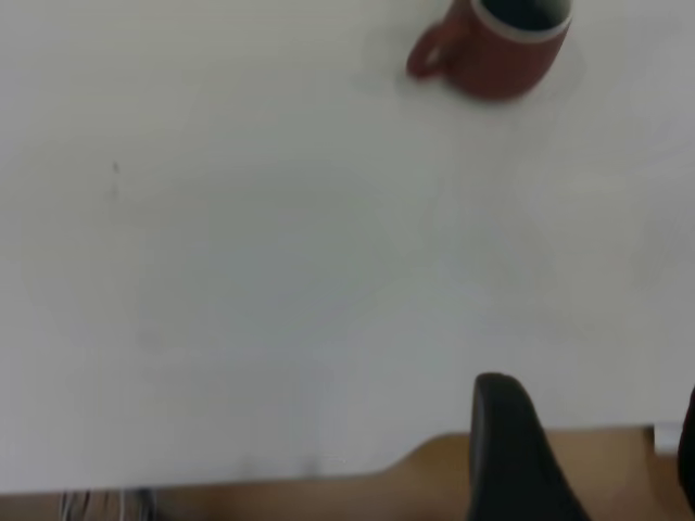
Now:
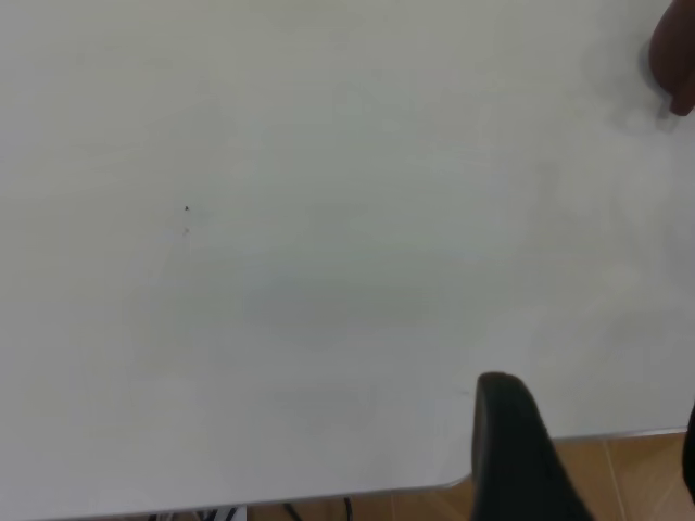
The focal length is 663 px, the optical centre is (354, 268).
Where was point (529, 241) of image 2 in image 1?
[476, 230]
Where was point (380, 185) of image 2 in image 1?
[329, 156]
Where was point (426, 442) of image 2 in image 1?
[356, 433]
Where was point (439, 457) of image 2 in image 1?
[368, 448]
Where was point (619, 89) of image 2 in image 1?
[583, 70]
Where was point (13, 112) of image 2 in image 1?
out of view
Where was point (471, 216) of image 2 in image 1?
[421, 198]
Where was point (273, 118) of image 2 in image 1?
[216, 68]
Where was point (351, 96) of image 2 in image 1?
[304, 49]
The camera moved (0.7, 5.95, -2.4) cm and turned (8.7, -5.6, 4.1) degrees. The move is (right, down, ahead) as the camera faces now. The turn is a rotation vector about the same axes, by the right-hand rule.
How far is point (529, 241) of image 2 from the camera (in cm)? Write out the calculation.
Same point in image 1: (476, 230)
Lens distortion: small
Without the rotation = (476, 230) rotated by (-8.7, 5.6, -4.1) degrees = (545, 320)
Shift in y = 320 - 241 = 79 px
Pixels from centre = 320 - 268 = 52 px
Depth = (focal length × move down - pixels from centre × move ahead) / shift = (663 × 5.95 - 52 × (-2.4)) / 79 = (3944.85 - (-124.8)) / 79 = 4069.65 / 79 = 51.5 cm
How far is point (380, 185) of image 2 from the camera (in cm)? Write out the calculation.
Same point in image 1: (329, 156)
Lens distortion: small
Without the rotation = (329, 156) rotated by (-8.7, 5.6, -4.1) degrees = (390, 257)
Shift in y = 257 - 185 = 72 px
Pixels from centre = 257 - 268 = -11 px
Depth = (focal length × move down - pixels from centre × move ahead) / shift = (663 × 5.95 - (-11) × (-2.4)) / 72 = (3944.85 - 26.4) / 72 = 3918.45 / 72 = 54.4 cm
